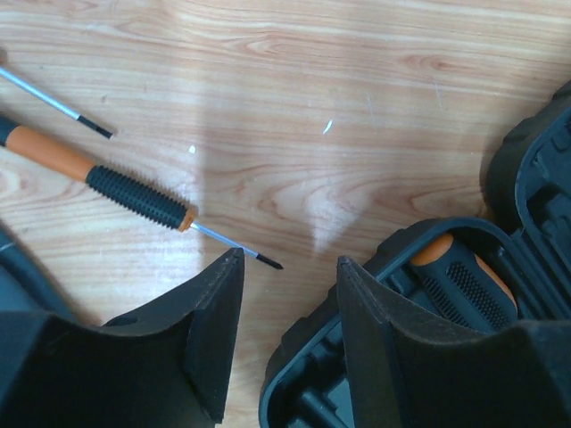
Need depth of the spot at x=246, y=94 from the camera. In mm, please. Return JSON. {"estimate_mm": 158}
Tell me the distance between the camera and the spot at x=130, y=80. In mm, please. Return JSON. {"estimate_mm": 150}
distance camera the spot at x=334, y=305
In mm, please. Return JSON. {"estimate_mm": 161}
